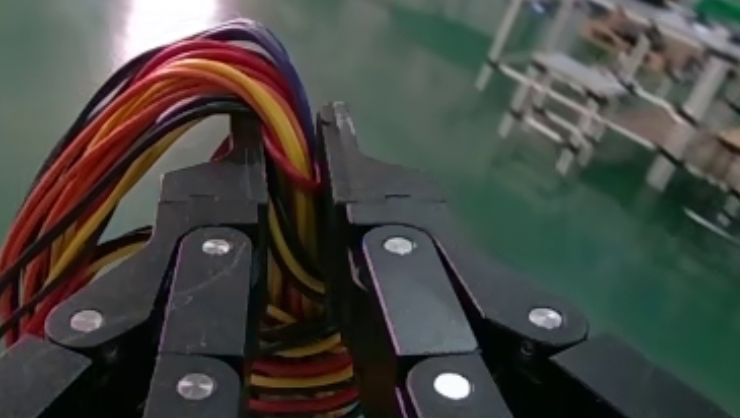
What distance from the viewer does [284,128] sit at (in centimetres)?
14.6

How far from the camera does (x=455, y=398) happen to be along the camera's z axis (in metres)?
0.092

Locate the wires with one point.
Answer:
(175, 106)

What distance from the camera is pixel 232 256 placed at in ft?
0.376

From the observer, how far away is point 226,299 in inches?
4.15
